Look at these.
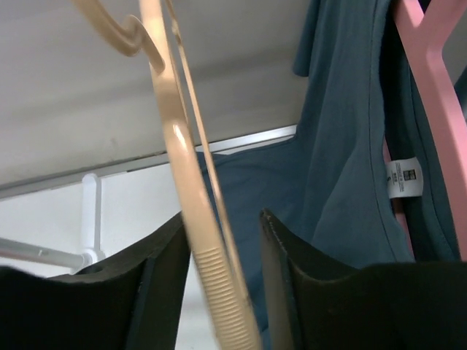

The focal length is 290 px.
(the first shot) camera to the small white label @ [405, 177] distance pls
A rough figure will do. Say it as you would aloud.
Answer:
eighteen centimetres
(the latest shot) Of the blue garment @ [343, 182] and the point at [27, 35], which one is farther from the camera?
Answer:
the point at [27, 35]
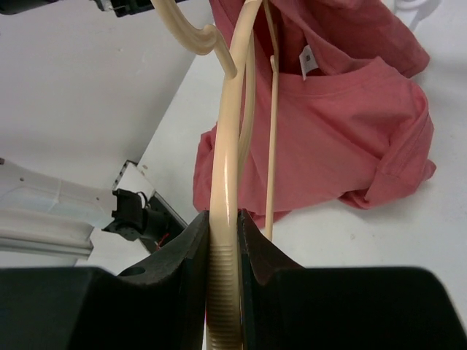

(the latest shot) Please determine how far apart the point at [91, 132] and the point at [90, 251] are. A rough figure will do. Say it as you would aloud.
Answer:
thirty-six centimetres
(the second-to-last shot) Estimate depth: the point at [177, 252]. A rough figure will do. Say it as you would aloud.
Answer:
ten centimetres
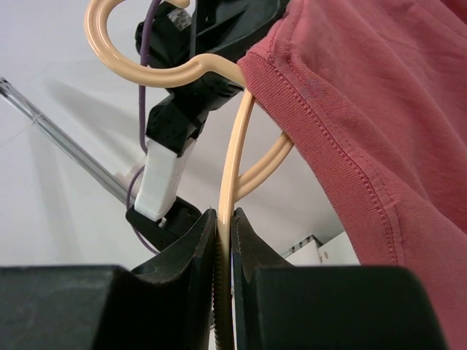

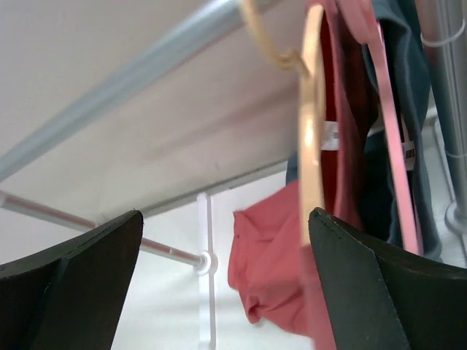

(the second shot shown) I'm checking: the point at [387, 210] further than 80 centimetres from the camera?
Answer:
nope
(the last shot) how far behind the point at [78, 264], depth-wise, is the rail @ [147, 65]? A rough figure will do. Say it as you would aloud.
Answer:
nine centimetres
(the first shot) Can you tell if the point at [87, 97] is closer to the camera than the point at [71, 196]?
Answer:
yep
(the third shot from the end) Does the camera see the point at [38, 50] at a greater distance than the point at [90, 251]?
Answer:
nope
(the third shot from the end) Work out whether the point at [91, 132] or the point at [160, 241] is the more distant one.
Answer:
the point at [91, 132]
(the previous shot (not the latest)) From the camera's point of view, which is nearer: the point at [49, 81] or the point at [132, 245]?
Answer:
the point at [49, 81]
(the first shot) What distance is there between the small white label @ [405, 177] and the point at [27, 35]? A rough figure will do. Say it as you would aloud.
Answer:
forty-five centimetres
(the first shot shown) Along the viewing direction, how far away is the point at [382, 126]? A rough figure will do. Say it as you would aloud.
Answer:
nineteen centimetres
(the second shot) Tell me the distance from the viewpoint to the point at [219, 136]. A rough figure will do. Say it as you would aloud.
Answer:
fourteen centimetres
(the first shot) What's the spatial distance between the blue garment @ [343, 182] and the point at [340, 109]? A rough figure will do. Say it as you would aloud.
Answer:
eight centimetres
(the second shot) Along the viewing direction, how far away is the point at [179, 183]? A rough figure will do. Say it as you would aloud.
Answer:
sixty-nine centimetres
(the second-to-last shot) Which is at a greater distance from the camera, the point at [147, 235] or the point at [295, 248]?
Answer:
the point at [295, 248]
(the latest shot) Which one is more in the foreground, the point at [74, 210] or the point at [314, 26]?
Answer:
the point at [314, 26]
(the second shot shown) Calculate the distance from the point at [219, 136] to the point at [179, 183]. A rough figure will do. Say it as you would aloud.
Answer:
fifty-six centimetres
